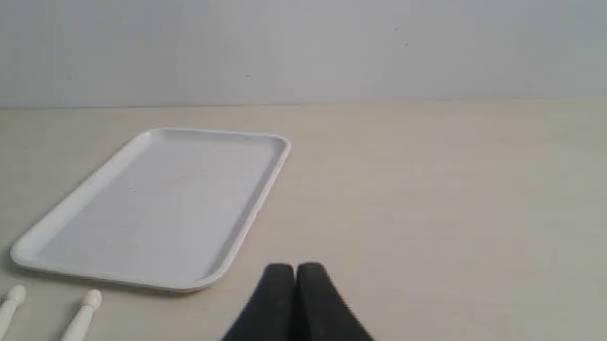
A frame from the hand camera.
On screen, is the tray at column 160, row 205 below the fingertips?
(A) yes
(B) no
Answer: B
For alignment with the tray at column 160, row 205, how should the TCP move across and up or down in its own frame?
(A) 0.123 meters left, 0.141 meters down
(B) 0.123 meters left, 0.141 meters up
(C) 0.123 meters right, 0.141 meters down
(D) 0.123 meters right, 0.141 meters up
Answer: A
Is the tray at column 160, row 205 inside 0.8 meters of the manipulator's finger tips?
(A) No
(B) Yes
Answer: B
